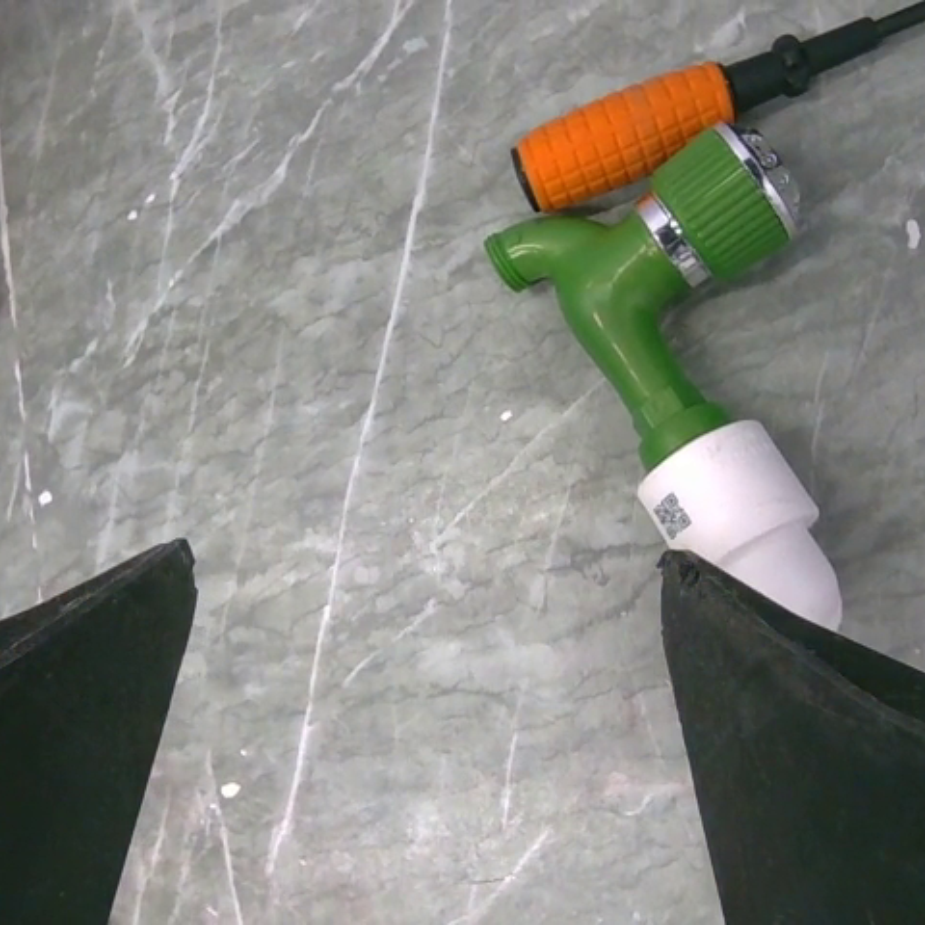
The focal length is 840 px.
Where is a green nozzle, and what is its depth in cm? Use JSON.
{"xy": [621, 268], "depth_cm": 23.7}
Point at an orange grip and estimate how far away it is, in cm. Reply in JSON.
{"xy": [604, 145], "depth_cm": 24.3}
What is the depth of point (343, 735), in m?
0.293
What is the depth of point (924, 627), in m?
0.230
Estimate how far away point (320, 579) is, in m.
0.298
